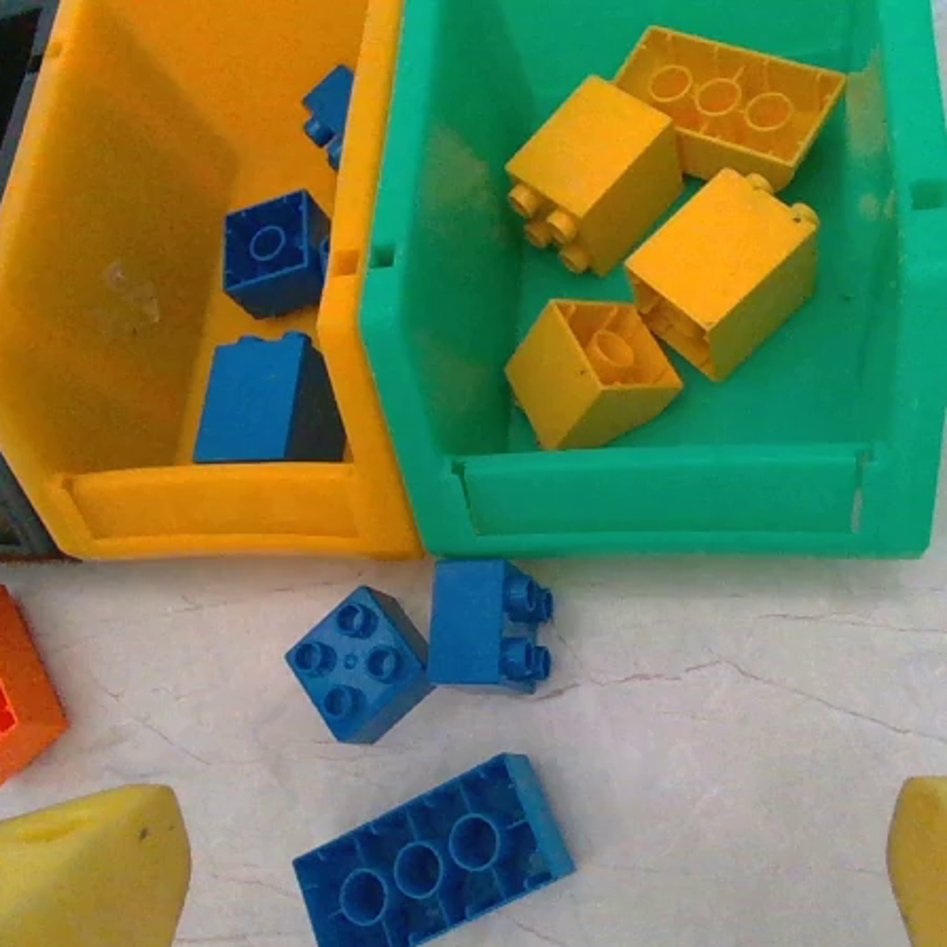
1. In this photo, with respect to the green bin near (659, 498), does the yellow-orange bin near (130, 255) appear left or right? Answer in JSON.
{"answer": "left"}
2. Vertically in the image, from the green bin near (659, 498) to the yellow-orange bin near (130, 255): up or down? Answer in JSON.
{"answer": "up"}
